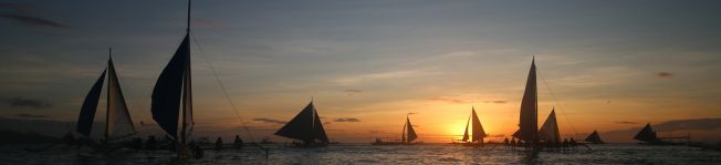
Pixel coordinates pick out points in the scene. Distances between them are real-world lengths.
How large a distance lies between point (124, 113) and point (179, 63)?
22.4 metres

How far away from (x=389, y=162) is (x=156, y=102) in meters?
28.3

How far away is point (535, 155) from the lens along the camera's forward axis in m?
75.2

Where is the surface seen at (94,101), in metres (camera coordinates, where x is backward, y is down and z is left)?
(-58.31, 1.83, 25.83)

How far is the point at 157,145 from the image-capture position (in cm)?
5934

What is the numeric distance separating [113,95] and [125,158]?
6.96 m

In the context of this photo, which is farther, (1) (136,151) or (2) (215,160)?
(1) (136,151)

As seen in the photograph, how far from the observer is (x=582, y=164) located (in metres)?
57.5

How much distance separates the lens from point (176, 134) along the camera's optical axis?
4022 cm

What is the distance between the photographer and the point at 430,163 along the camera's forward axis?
193 feet

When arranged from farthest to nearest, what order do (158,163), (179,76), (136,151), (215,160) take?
(136,151)
(215,160)
(158,163)
(179,76)

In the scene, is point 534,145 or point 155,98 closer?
point 155,98

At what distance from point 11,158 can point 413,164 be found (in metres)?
39.7

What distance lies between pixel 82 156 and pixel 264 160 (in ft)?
62.6

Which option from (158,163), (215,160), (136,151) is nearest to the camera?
(158,163)

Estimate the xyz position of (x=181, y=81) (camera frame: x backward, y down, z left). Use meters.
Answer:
(-38.59, -0.07, 11.48)

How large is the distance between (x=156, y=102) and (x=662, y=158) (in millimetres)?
56004

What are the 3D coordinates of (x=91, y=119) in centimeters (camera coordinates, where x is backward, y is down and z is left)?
(-5875, 357, 2634)

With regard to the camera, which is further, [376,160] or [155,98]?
[376,160]

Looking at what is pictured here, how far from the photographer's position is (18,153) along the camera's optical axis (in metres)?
77.3

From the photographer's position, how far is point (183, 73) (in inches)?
1512

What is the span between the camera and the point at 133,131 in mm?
59844

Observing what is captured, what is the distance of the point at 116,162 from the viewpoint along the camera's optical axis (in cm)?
5238
